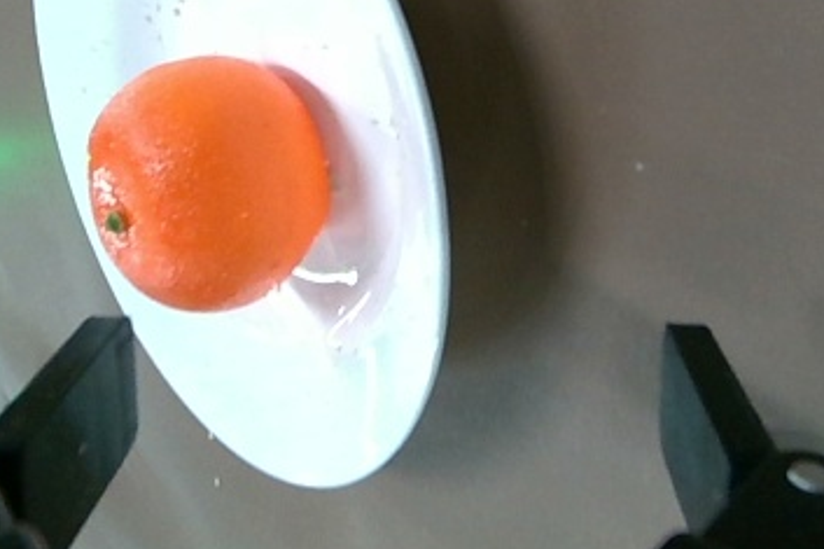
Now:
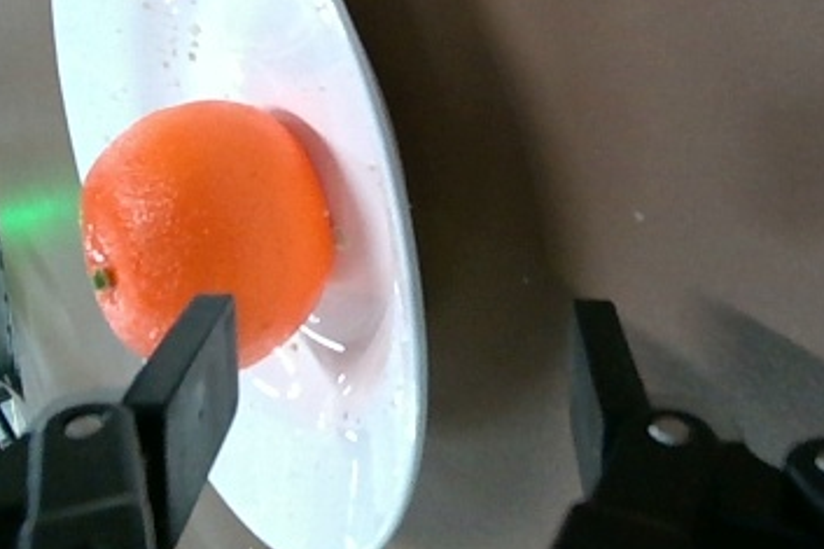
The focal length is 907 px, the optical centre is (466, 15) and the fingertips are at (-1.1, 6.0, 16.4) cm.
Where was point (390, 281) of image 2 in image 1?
[391, 227]
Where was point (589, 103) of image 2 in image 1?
[598, 69]
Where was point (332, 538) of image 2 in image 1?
[325, 459]
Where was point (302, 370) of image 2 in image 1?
[289, 310]
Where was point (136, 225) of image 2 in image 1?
[155, 171]
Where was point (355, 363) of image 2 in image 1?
[350, 303]
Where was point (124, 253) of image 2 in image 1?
[143, 197]
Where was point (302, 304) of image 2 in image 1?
[304, 246]
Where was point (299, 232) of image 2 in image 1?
[304, 179]
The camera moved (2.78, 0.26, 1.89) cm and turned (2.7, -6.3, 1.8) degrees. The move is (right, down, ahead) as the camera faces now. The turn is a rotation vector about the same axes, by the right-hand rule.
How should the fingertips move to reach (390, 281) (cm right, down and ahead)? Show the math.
In image 1: (391, 227)
Lens distortion: small
Corrected for the turn = (391, 227) rotated by (-2.7, 6.3, -1.8) degrees = (498, 273)
Shift in x = 498 - 390 = 108 px
Pixels from centre = 498 - 466 = 32 px
Depth = (focal length * move right - pixels from centre * move ahead) / shift = (907 * 2.78 - 32 * 1.89) / 108 = (2521.46 - 60.48) / 108 = 2460.98 / 108 = 22.8 cm
Right of the camera = (x - centre x) * depth / focal length = (390 - 466) * 22.8 / 907 = -1.9 cm
Down from the camera = (y - centre y) * depth / focal length = (281 - 15) * 22.8 / 907 = 6.7 cm
From the fingertips = (right, down, depth) - fingertips = (-1.9, 6.7, 22.8) - (-1.1, 6.0, 16.4) = (-0.8, 0.7, 6.4) cm
Between the fingers? no
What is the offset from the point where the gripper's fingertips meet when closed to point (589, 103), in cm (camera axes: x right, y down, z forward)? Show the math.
In image 1: (598, 69)
Lens distortion: small
Corrected for the turn = (598, 69) rotated by (-2.7, 6.3, -1.8) degrees = (705, 108)
Shift in x = 705 - 589 = 116 px
Pixels from centre = 705 - 466 = 239 px
Depth = (focal length * move right - pixels from centre * move ahead) / shift = (907 * 2.78 - 239 * 1.89) / 116 = (2521.46 - 451.71) / 116 = 2069.75 / 116 = 17.8 cm
Right of the camera = (x - centre x) * depth / focal length = (589 - 466) * 17.8 / 907 = 2.4 cm
Down from the camera = (y - centre y) * depth / focal length = (103 - 15) * 17.8 / 907 = 1.7 cm
From the fingertips = (right, down, depth) - fingertips = (2.4, 1.7, 17.8) - (-1.1, 6.0, 16.4) = (3.5, -4.3, 1.4) cm
Between the fingers? no
